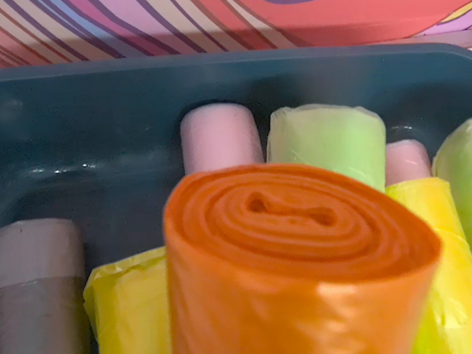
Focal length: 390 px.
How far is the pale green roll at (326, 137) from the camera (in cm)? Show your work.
Real span ≈ 5.4 cm
Endpoints: (270, 123), (385, 152)
Apparent span = √((385 − 270)² + (152 − 123)²) = 119 px
Distance from the camera = focal length × real span ÷ apparent span = 390 × 5.4 ÷ 119 = 17.7 cm
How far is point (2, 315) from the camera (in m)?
0.17
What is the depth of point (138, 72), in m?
0.20
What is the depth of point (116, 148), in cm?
24.0
